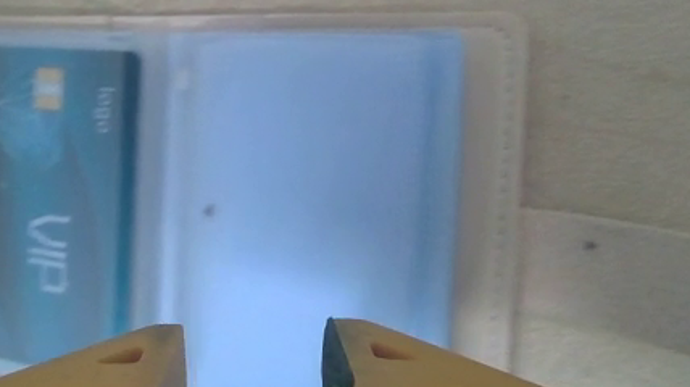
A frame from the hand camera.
How much more forward travel do the fingers need to be level with the blue credit card at [49, 134]?
1) 0.083 m
2) 0.021 m
3) 0.041 m
4) 0.010 m
1) 0.083 m
Horizontal alignment with the blue credit card at [49, 134] requires moving which way, left or right?
1) left
2) right
1) left
